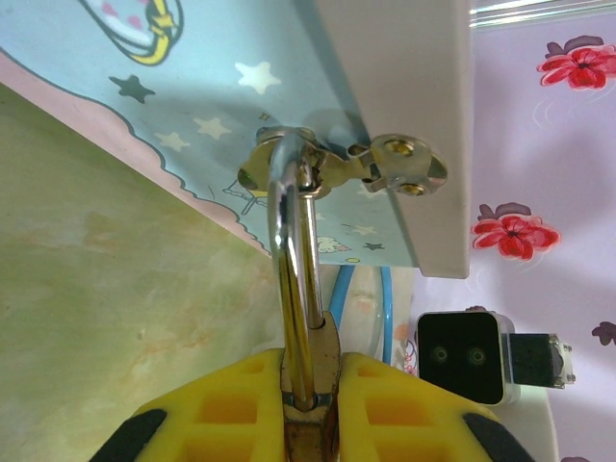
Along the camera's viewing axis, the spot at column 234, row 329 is 14.6 cm out.
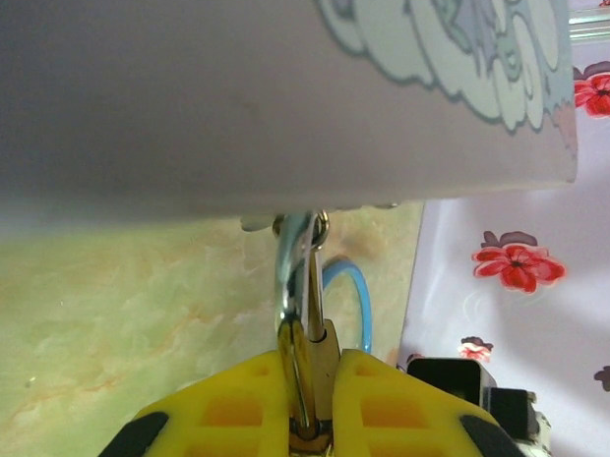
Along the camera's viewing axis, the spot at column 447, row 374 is 20.0 cm out.
